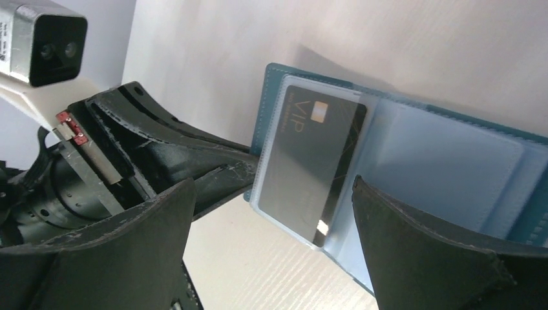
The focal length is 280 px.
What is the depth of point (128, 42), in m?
0.53
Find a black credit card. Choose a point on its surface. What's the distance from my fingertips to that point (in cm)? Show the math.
Where the fingertips would meet: pixel (273, 186), depth ≈ 14.9 cm
Black credit card: pixel (318, 127), depth ≈ 15.8 cm
Forward = object depth - fingertip depth = 15.8 - 14.9 = 0.9 cm
Right of the fingertips ≈ 2.6 cm
Down from the fingertips ≈ -3.2 cm
Distance = sqrt(forward^2 + right^2 + down^2) = sqrt(0.9^2 + 2.6^2 + (-3.2)^2) = 4.2 cm
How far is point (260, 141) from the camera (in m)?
0.19
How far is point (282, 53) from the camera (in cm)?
20.3
